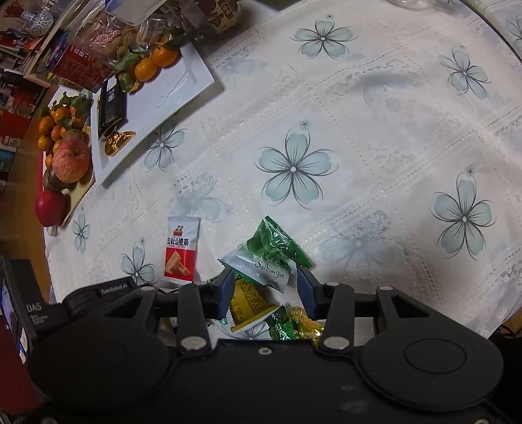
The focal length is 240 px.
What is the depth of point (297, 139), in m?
0.242
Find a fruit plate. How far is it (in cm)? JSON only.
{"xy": [176, 84], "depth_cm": 30.2}
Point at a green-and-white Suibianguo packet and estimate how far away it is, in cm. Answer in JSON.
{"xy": [269, 256], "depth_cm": 21.0}
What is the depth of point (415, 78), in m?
0.202
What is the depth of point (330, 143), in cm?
23.0
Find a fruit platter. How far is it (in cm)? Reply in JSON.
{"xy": [64, 142], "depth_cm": 30.4}
